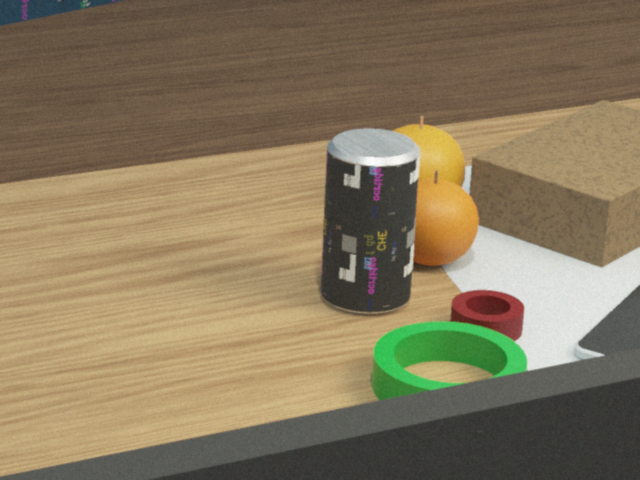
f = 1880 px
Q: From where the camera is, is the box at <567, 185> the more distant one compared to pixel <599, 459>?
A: Yes
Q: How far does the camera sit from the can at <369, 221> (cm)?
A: 132cm
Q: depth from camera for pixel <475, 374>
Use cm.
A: 128cm
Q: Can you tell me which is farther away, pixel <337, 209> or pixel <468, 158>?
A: Pixel <468, 158>
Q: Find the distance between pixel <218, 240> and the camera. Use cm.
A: 147cm
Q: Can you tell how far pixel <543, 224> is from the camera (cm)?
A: 147cm
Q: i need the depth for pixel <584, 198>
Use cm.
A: 144cm
